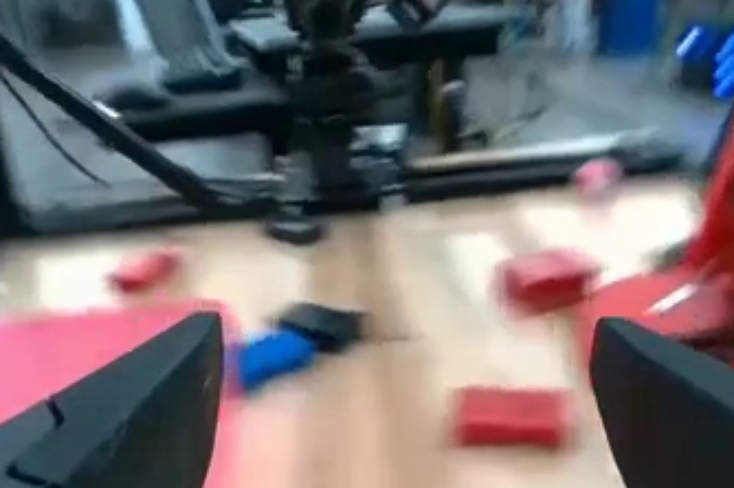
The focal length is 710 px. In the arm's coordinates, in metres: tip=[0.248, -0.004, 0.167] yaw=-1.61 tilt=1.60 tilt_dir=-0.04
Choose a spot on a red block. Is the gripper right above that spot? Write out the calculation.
Red block: at (506, 416)
Spot straight below the gripper: below the picture
Error right in the picture ≈ 0.068 m
Error up in the picture ≈ 0.225 m
Picture right, in the arm's axes = (cos(yaw), sin(yaw)) = (cos(-1.61), sin(-1.61)) = (-0.039, -0.999)
Picture up, in the arm's axes = (-sin(yaw), cos(yaw)) = (0.999, -0.039)
Move = error right * picture right + error up * picture up = 0.068 * (-0.039, -0.999) + 0.225 * (0.999, -0.039) = (0.222, -0.077) m
Goal = tip + move = (0.248, -0.004) + (0.222, -0.077) = (0.470, -0.081) m
Length of the move = sqrt(0.222^2 + (-0.077)^2) = 0.235 m
Lined up (within 0.02 m)? 0.235 >= 0.02, so no
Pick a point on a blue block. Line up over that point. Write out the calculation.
Blue block: at (277, 352)
Spot straight below the gripper: below the picture
Error right in the picture ≈ -0.061 m
Error up in the picture ≈ 0.317 m
Picture right, in the arm's axes = (cos(yaw), sin(yaw)) = (cos(-1.61), sin(-1.61)) = (-0.039, -0.999)
Picture up, in the arm's axes = (-sin(yaw), cos(yaw)) = (0.999, -0.039)
Move = error right * picture right + error up * picture up = -0.061 * (-0.039, -0.999) + 0.317 * (0.999, -0.039) = (0.319, 0.049) m
Goal = tip + move = (0.248, -0.004) + (0.319, 0.049) = (0.567, 0.045) m
Length of the move = sqrt(0.319^2 + 0.049^2) = 0.323 m
Lined up before the move (within 0.02 m)? 0.323 >= 0.02, so no
